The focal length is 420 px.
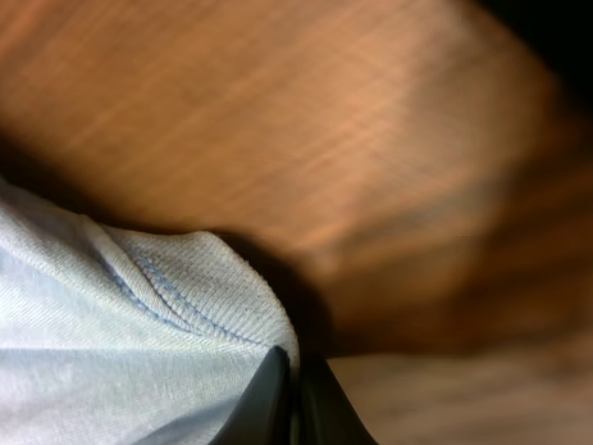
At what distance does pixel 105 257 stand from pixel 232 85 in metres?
0.059

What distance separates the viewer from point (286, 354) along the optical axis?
0.090m

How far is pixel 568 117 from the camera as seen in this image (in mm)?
69

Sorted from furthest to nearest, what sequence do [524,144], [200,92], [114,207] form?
[114,207] → [200,92] → [524,144]

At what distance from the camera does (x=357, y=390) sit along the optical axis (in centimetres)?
10.1

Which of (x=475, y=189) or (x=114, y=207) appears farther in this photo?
(x=114, y=207)

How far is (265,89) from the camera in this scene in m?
0.089

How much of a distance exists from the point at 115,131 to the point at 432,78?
7.9cm

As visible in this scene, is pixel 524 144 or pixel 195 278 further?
pixel 195 278

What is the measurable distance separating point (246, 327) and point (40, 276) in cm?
6.8

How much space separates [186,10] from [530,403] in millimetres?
111

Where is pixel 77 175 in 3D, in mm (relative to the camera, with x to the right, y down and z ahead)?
(-63, -14, 118)

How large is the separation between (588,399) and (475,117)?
0.059m

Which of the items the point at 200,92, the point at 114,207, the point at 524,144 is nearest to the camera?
the point at 524,144

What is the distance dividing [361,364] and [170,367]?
0.054 metres

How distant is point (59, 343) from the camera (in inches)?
5.07

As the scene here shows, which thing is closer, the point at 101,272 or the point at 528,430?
the point at 528,430

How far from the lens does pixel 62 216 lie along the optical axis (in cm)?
12.1

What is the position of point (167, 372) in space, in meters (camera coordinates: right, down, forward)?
(-0.036, 0.042, 0.117)

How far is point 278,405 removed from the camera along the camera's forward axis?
67mm

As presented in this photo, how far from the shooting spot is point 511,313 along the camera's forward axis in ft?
0.269

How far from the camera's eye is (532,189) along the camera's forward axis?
7.5 centimetres

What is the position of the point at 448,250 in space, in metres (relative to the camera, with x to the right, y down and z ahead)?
(0.030, 0.006, 0.083)
